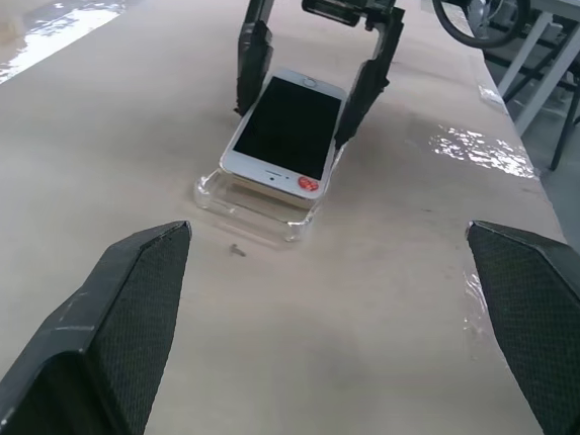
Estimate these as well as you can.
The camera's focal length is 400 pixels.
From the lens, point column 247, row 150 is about 21 cm away.
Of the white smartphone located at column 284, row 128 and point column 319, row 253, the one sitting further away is the white smartphone located at column 284, row 128.
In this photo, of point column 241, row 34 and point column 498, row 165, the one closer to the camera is point column 241, row 34.
